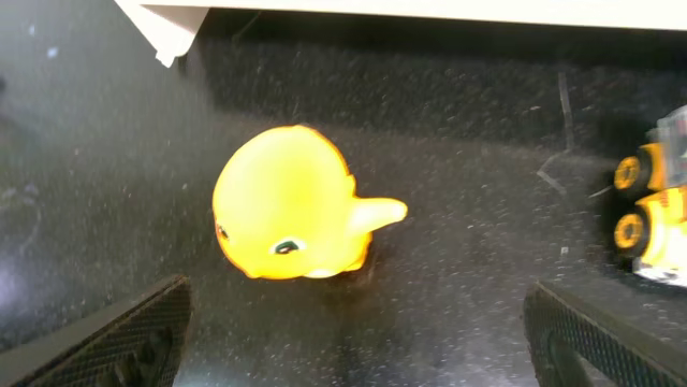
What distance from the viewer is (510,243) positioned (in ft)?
0.811

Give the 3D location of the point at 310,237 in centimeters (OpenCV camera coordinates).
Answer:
(-1.1, 1.9, 15.5)

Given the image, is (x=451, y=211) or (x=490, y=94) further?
(x=490, y=94)

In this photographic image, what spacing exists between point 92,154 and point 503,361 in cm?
40.3

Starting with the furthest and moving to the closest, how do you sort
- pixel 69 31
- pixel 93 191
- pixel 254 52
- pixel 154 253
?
pixel 69 31 → pixel 254 52 → pixel 93 191 → pixel 154 253

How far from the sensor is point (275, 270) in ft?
0.512

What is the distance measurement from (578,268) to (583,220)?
0.035 metres

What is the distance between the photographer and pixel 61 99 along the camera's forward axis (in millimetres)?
392

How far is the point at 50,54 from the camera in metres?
0.433

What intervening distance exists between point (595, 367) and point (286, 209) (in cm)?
11.2

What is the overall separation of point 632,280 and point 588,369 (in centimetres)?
20.8

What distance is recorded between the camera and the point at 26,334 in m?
0.278

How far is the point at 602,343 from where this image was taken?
6.8 centimetres

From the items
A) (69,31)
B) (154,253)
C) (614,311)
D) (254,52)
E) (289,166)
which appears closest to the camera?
(289,166)

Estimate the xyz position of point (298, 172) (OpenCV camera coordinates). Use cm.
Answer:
(-1.6, -1.0, 15.4)

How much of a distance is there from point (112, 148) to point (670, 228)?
44.7 centimetres

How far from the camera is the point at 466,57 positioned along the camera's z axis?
0.321 meters

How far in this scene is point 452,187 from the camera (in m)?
0.272

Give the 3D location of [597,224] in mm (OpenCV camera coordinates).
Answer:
(185, 21, 243)

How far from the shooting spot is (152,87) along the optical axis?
37.6cm

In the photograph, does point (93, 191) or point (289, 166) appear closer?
point (289, 166)

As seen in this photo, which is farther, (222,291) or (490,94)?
(490,94)

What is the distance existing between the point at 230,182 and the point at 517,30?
0.313m
